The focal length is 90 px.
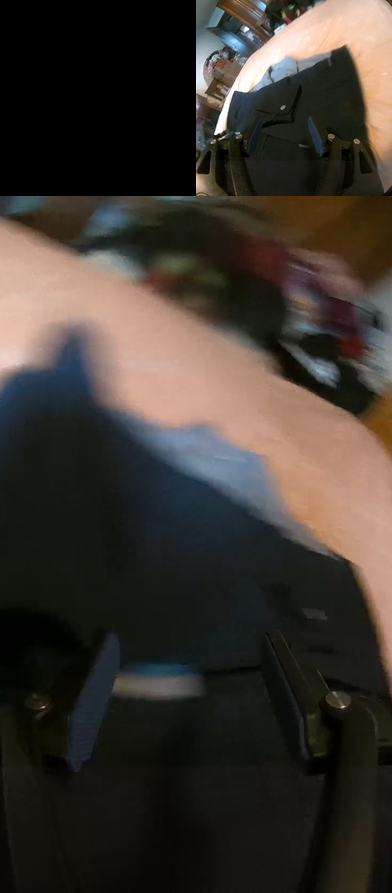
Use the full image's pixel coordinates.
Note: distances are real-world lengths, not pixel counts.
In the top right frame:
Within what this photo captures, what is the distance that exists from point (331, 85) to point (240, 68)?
2.038 meters

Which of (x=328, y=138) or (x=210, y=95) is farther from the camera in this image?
(x=210, y=95)

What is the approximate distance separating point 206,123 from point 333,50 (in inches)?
54.63

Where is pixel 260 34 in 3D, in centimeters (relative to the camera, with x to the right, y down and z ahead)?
(-67.7, -136.1, 153.5)

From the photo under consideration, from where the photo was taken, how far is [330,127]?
147 millimetres

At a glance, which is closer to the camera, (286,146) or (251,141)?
(251,141)

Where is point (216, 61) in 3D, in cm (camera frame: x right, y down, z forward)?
(-155.2, -74.1, 126.3)

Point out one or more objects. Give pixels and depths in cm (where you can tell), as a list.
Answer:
- dark garment [323,93]: 19.1 cm
- boxes [225,71]: 139.2 cm
- bed [368,37]

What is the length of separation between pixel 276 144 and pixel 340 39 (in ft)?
1.199

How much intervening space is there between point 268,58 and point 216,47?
2.109 metres

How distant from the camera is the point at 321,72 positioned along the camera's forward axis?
22.0 cm

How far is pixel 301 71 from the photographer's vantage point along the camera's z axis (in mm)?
268

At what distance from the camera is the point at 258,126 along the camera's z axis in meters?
0.094

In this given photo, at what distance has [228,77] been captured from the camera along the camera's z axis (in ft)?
4.718

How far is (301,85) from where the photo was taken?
0.241m

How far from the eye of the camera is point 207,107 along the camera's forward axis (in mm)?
804

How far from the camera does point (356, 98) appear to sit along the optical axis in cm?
14.1

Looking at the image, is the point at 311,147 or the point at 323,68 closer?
the point at 311,147
